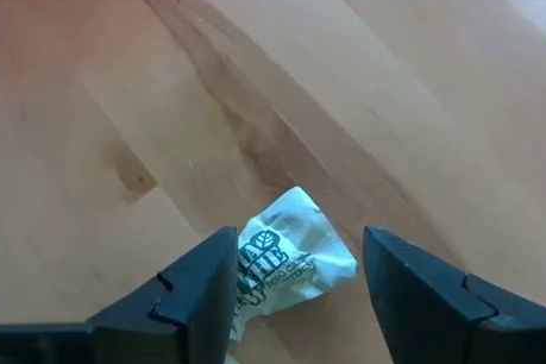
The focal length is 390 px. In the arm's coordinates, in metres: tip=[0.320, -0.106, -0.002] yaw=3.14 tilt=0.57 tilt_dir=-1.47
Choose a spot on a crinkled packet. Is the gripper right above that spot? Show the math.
Crinkled packet: pixel (296, 261)
Going straight down, the gripper lands at: (309, 247)
Offset right in the image ~ -0.004 m
Offset up in the image ~ -0.004 m
Image right, in the arm's axes = (cos(yaw), sin(yaw)) = (cos(3.14), sin(3.14)) = (-1.000, 0.002)
Image up, in the arm's axes = (-sin(yaw), cos(yaw)) = (-0.002, -1.000)
Move = offset right * image right + offset up * image up = -0.004 * (-1.000, 0.002) + (-0.004) * (-0.002, -1.000) = (0.004, 0.004) m
Target = tip + move = (0.320, -0.106) + (0.004, 0.004) = (0.324, -0.102) m
Length of the move = sqrt(0.004**2 + 0.004**2) = 0.006 m
Lined up (within 0.02 m)? 0.006 < 0.02, so yes
